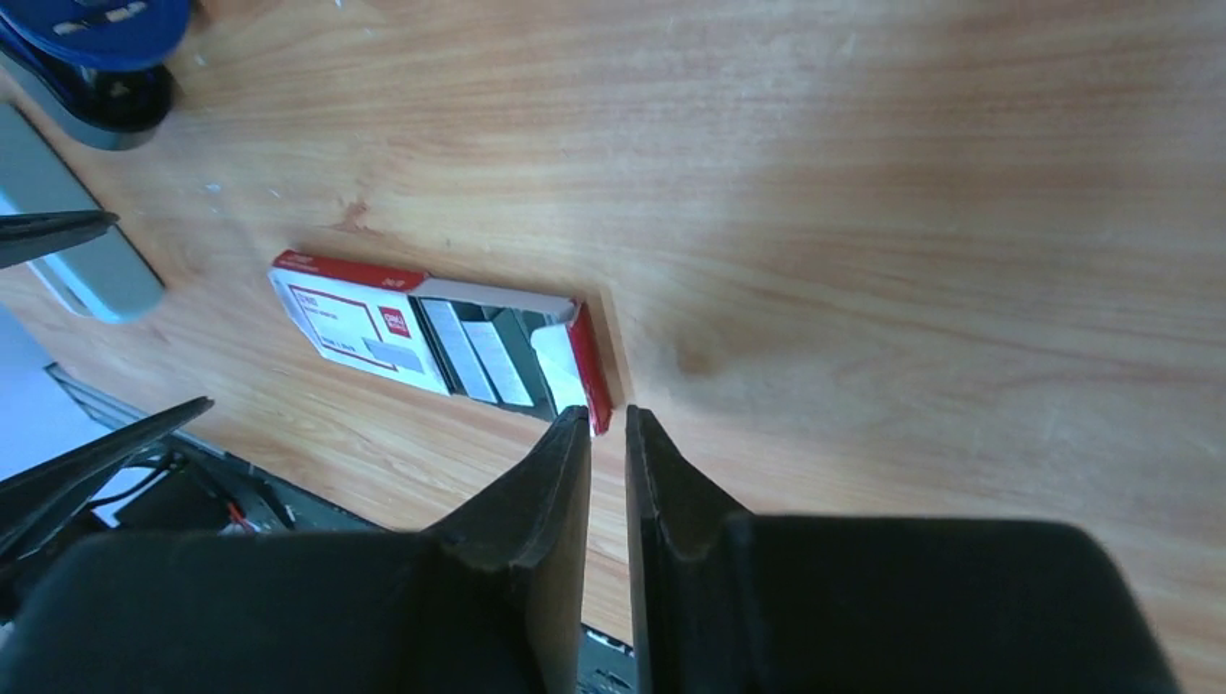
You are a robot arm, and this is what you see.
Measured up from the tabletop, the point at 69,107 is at 28 mm.
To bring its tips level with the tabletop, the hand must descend 18 mm.
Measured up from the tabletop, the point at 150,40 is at 16 mm.
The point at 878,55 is 0 mm above the tabletop.
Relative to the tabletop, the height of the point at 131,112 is 16 mm.
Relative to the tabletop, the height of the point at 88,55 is 30 mm.
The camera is 99 mm above the tabletop.
